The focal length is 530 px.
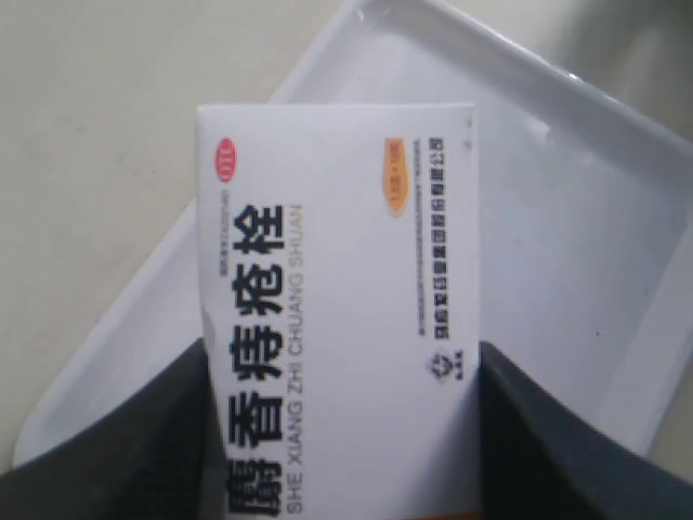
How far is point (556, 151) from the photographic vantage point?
231mm

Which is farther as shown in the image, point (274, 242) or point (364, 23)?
point (364, 23)

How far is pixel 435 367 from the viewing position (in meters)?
0.095

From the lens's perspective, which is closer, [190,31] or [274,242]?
[274,242]

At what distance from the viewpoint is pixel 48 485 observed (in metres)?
0.062

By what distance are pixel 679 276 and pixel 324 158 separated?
189 mm

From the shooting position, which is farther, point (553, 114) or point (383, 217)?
point (553, 114)

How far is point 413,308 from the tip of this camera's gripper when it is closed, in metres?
0.033

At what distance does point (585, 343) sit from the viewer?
211 mm

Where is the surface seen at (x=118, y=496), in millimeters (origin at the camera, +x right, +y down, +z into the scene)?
(-26, 30, 62)

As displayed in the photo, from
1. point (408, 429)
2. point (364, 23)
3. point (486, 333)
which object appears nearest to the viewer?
point (408, 429)

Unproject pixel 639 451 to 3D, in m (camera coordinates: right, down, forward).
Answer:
(0.111, 0.081, 0.203)

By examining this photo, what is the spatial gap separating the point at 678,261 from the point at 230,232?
0.202 meters

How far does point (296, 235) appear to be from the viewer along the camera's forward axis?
95 millimetres

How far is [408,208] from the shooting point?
9.6cm

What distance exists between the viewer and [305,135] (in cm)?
9.7

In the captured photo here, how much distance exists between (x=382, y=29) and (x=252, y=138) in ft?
0.544

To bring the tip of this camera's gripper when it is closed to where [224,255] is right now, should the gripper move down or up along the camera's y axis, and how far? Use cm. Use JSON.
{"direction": "up", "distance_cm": 2.8}

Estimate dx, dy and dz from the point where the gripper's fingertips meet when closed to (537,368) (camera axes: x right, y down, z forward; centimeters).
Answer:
(7.3, 2.0, 8.8)

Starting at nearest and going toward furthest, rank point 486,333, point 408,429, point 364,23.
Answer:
point 408,429 < point 486,333 < point 364,23

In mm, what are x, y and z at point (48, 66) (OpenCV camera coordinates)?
(-128, -73, 233)

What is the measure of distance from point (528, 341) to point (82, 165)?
0.639 ft

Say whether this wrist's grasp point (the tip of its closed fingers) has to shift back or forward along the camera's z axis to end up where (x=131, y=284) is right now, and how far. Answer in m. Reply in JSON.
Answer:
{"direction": "forward", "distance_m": 0.089}

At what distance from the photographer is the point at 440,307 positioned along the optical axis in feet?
0.313

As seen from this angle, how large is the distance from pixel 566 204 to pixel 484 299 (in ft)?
0.181

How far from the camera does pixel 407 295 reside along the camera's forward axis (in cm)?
9.5

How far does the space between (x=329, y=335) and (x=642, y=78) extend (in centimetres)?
22.0
